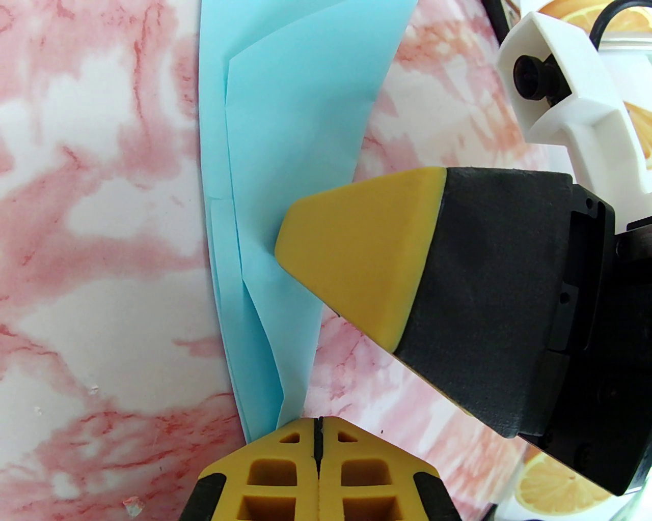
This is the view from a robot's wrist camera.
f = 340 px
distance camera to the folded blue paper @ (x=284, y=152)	0.087 m
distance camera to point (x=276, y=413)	0.088 m
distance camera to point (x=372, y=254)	0.063 m
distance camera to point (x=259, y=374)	0.084 m
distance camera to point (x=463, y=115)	0.171 m
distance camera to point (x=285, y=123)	0.087 m
